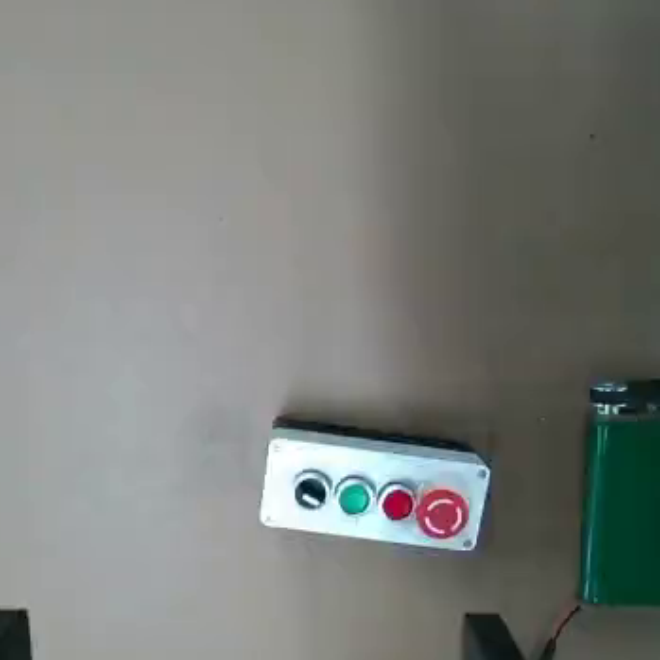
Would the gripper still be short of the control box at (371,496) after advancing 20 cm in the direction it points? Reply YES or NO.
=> YES
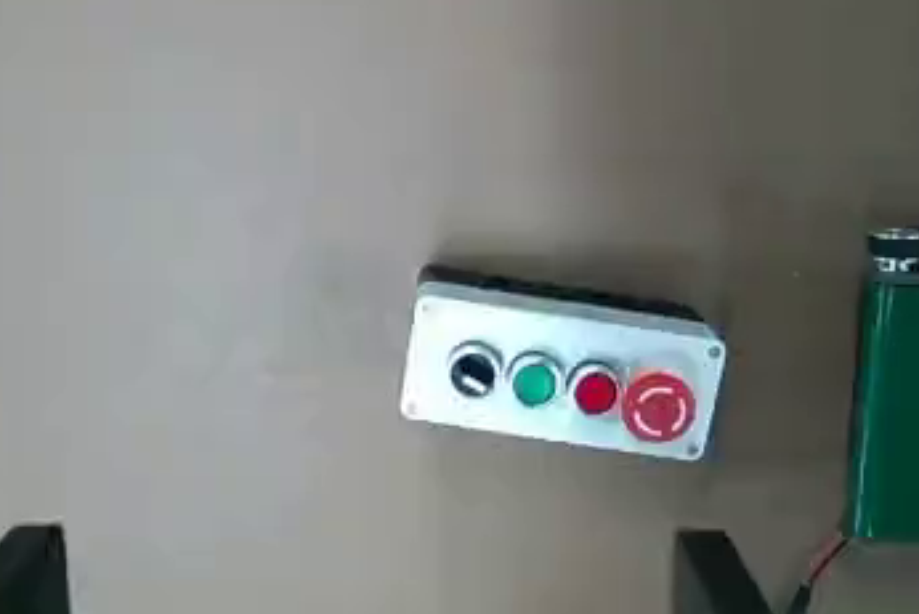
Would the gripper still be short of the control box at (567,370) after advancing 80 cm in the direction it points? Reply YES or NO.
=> NO
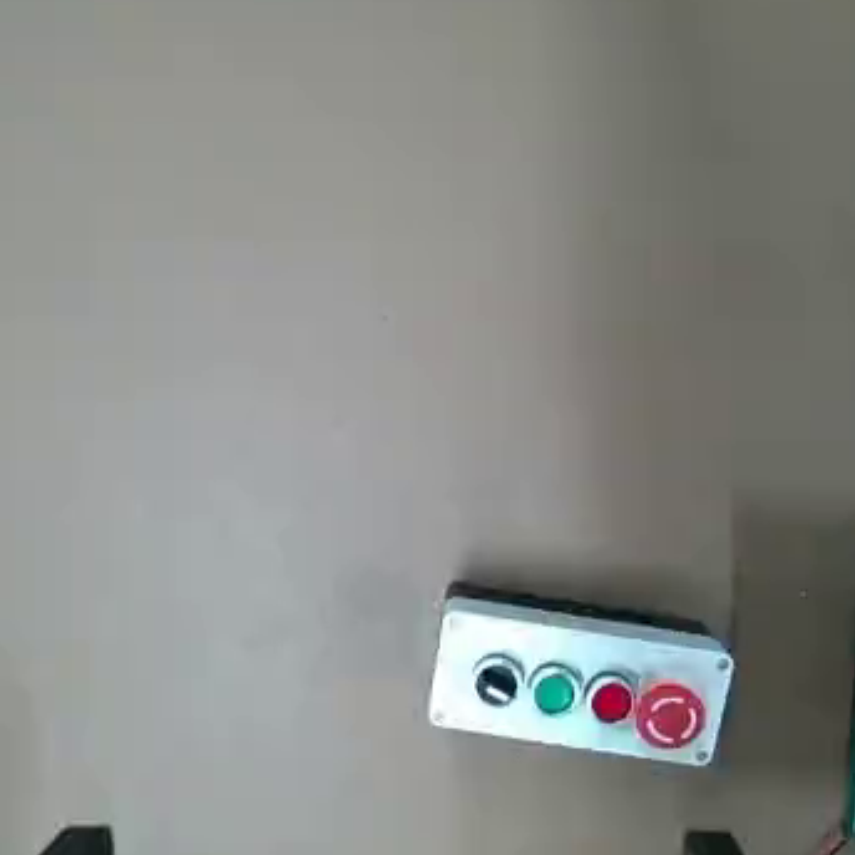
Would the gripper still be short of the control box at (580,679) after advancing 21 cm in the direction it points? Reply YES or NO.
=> YES
